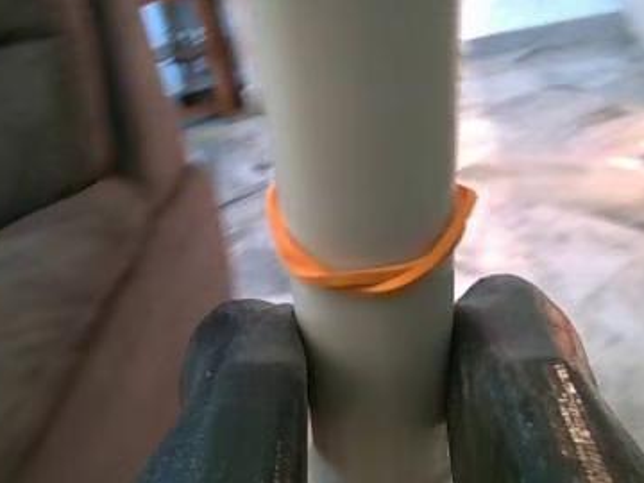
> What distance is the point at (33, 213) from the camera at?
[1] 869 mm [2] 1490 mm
[1] 869 mm
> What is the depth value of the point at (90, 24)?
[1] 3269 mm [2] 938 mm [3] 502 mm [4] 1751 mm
[2] 938 mm
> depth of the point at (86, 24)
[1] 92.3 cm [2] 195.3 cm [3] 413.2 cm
[1] 92.3 cm
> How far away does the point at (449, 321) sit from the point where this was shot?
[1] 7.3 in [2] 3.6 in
[2] 3.6 in
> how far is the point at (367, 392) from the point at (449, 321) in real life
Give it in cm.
1.3 cm
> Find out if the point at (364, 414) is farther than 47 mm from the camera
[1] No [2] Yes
[2] Yes
